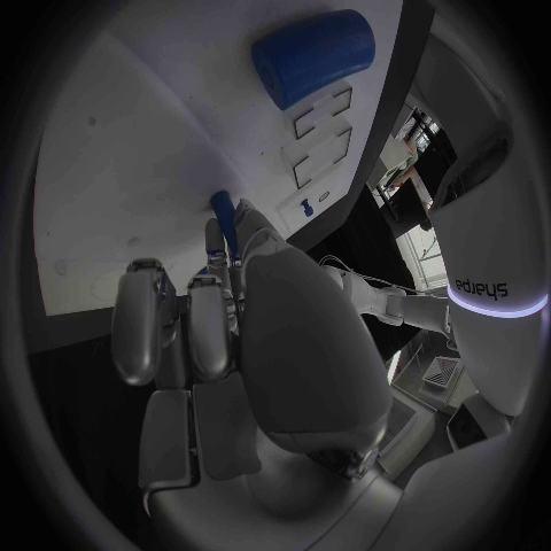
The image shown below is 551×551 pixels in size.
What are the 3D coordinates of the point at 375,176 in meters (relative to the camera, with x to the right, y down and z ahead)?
(0.969, -0.735, 1.133)

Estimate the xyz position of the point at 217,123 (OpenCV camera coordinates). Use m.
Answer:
(-0.033, -0.075, 0.075)

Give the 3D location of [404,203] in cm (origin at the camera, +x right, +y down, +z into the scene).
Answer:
(130.4, -55.9, 112.1)

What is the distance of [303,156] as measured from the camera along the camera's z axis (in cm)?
11.8

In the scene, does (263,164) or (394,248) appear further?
(394,248)

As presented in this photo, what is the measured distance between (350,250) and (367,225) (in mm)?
270

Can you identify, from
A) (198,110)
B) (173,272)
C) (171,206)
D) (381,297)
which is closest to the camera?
(198,110)

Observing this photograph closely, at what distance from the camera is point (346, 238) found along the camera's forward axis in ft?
4.289

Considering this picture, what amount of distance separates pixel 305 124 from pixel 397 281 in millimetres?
1586

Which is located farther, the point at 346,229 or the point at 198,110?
the point at 346,229

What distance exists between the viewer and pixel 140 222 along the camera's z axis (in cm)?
8.1

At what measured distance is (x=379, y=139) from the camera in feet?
0.605

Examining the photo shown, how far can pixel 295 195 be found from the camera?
201 mm

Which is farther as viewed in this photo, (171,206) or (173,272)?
(173,272)

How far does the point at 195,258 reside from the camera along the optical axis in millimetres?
185

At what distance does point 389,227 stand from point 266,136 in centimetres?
159.8

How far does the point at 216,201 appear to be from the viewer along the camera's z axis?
108mm

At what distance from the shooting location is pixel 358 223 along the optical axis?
1.282m

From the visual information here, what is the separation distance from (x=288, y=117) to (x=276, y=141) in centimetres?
2.4

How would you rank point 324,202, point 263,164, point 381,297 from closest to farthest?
point 263,164
point 324,202
point 381,297

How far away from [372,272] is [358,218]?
1.390 feet

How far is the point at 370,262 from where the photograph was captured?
49.78 inches

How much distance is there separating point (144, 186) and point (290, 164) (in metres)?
0.113
